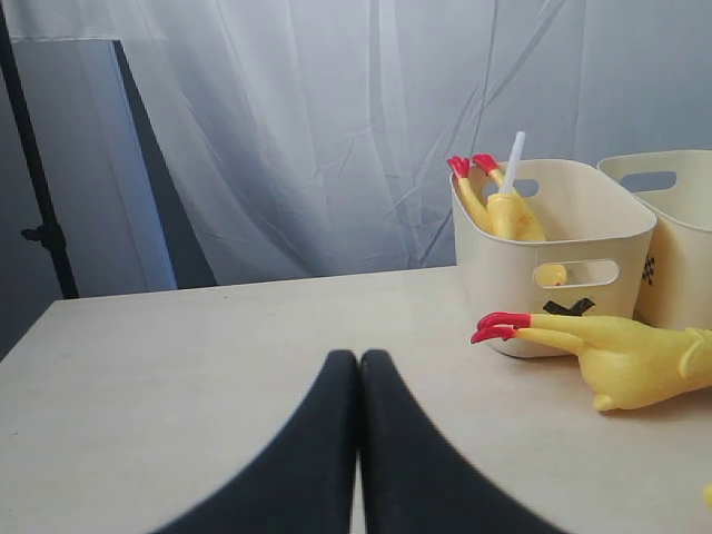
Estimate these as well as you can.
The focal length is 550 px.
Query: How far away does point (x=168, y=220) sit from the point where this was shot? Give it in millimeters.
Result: around 1078 mm
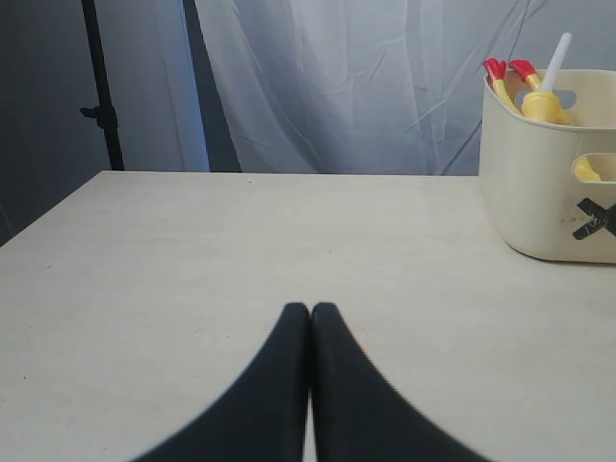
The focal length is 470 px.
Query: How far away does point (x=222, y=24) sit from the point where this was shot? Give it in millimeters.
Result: around 862 mm
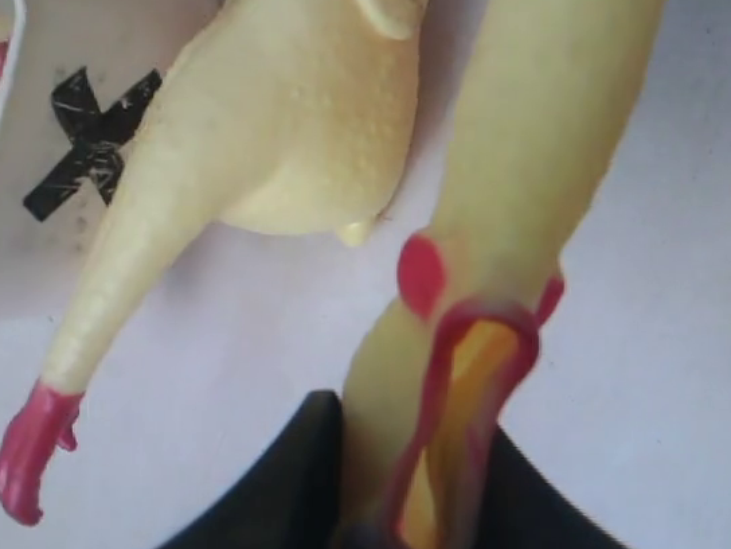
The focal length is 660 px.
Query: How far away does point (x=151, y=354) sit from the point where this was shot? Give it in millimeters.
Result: around 288 mm
